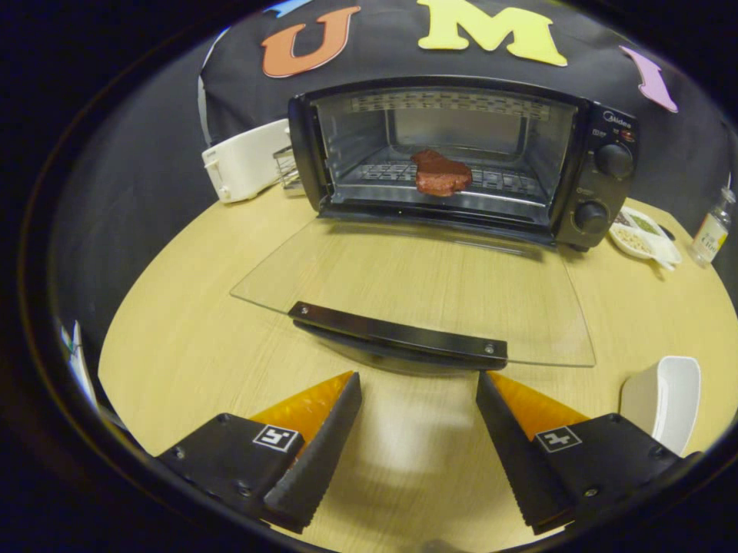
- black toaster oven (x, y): 600,177
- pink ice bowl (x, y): not visible
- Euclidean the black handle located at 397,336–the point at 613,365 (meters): 0.180
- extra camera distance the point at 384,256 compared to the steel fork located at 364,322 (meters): not in frame
